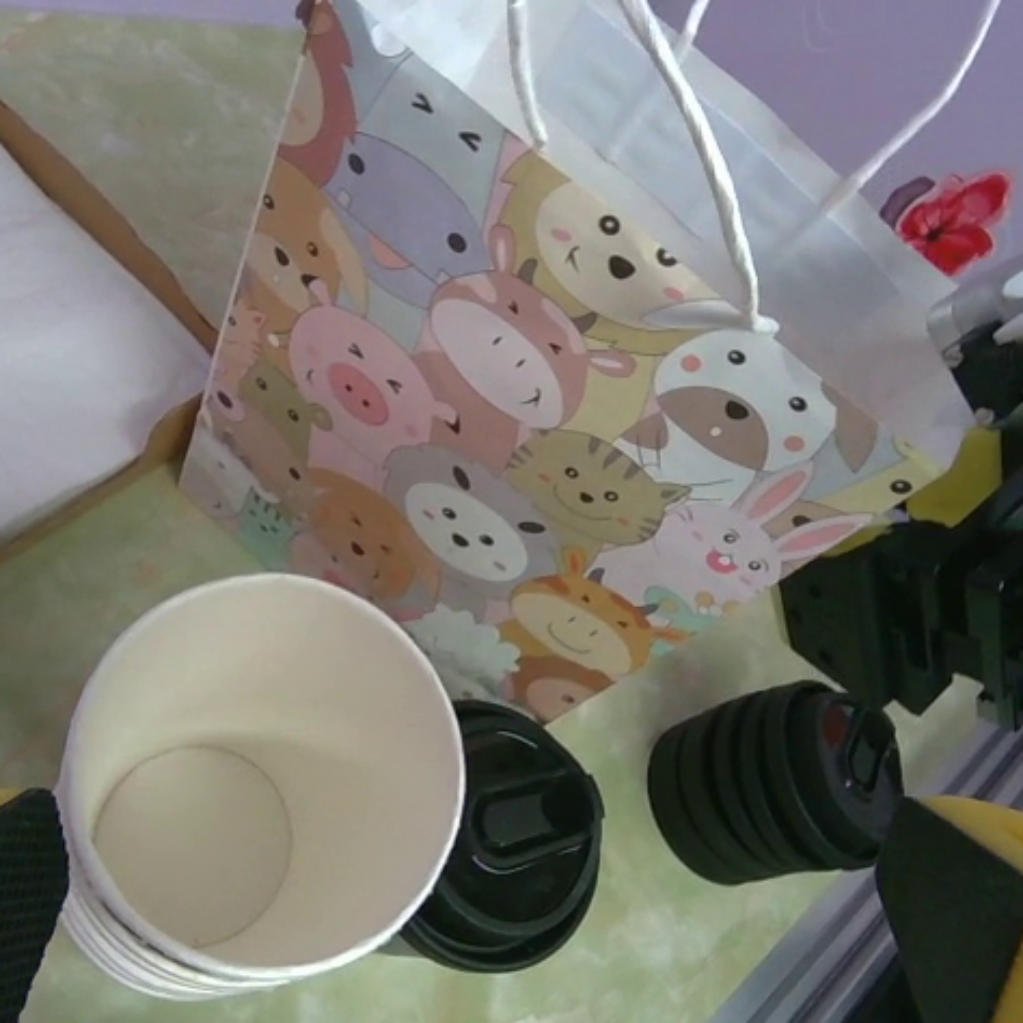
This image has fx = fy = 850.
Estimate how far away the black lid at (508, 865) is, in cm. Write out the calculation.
Real size ≈ 7.9 cm
Opposite edges: (484, 969), (541, 728)
Size in the image = √((541 − 484)² + (969 − 728)²) = 248 px
Depth = focal length × real size ÷ size in the image = 850 × 7.9 ÷ 248 = 27.1 cm
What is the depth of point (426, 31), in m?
0.218
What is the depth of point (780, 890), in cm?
46.7
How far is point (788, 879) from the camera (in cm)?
47.3
